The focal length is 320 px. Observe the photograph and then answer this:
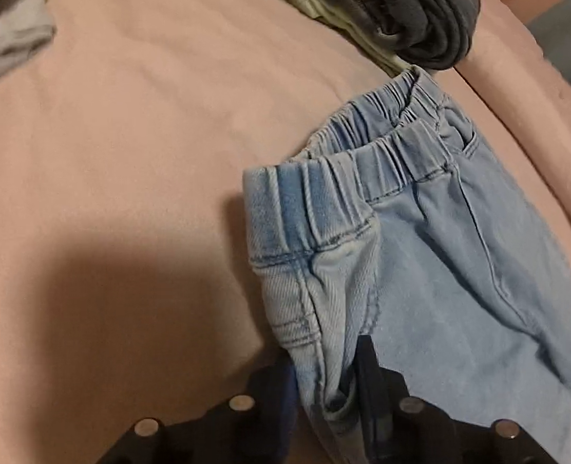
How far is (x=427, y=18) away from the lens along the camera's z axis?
19.2cm

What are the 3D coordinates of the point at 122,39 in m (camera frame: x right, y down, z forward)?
(-0.102, -0.118, 0.147)

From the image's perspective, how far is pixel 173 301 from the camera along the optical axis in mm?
109

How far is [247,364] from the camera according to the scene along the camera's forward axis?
10.9 centimetres

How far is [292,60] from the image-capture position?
196mm

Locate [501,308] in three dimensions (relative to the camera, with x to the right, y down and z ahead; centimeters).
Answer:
(12.8, 4.3, 15.3)

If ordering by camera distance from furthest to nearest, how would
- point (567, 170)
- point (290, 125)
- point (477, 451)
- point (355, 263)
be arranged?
1. point (567, 170)
2. point (290, 125)
3. point (355, 263)
4. point (477, 451)

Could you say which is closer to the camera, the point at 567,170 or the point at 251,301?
the point at 251,301

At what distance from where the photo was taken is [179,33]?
6.55 inches

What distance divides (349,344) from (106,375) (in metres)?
0.09

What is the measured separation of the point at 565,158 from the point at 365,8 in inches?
13.61

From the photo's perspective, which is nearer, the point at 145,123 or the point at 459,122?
the point at 145,123

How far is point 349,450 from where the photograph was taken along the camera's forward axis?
0.10m

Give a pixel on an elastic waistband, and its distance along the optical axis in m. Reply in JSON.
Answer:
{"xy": [330, 186], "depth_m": 0.110}

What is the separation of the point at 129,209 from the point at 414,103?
0.18m

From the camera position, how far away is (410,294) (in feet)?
0.45

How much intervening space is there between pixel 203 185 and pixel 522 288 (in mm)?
200

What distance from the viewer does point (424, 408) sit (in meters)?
0.07
